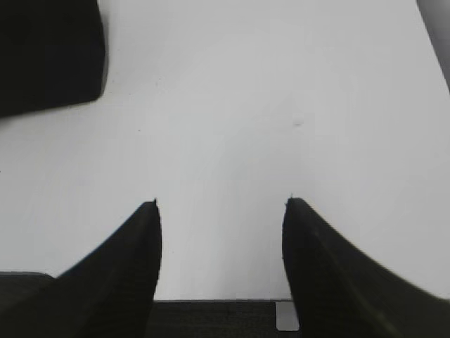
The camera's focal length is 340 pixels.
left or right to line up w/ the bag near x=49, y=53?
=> Left!
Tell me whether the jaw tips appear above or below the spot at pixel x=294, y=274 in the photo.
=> The jaw tips appear above the spot at pixel x=294, y=274 in the photo.
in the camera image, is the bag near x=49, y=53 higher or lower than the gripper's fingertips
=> In the camera image, the bag near x=49, y=53 appears higher than the gripper's fingertips.
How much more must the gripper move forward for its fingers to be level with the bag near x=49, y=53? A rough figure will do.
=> Around 25 centimeters forward.
